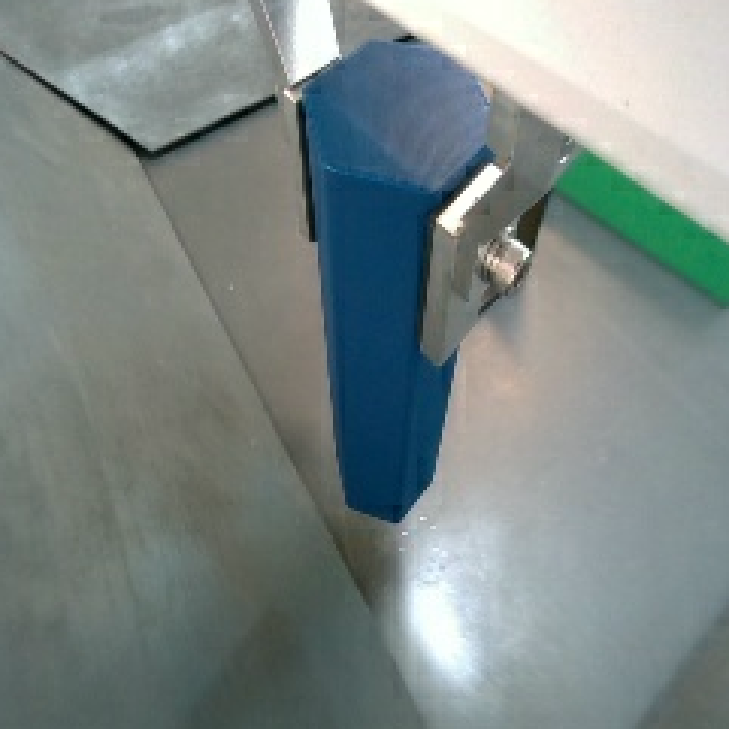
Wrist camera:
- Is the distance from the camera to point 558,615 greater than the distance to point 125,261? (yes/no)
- no
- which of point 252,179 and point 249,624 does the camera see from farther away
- point 252,179
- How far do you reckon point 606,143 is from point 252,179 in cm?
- approximately 41.9 cm
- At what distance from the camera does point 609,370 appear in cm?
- approximately 34.5 cm
